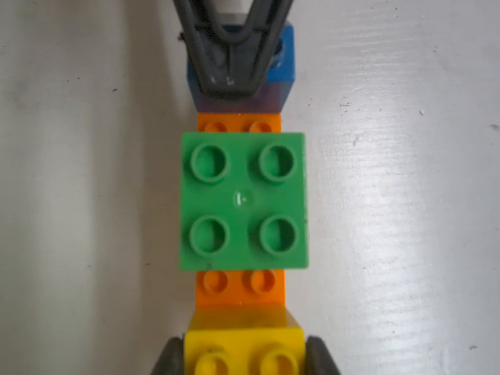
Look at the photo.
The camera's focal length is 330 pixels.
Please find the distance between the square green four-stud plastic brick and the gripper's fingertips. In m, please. Approx. 0.040 m
